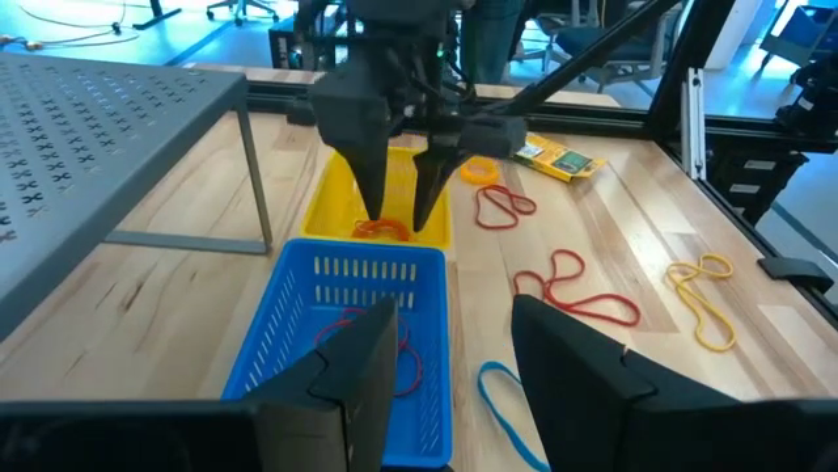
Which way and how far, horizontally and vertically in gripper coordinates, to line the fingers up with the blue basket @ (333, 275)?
Left 7.7 centimetres, then down 7.7 centimetres.
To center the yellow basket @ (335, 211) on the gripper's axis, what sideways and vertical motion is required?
Left 9.1 centimetres, then down 5.5 centimetres.
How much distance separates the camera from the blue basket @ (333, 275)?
31.6 centimetres.
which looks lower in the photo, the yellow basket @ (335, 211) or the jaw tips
The jaw tips.
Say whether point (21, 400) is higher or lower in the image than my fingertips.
Lower.
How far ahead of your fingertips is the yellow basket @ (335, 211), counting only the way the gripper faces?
28.5 centimetres.
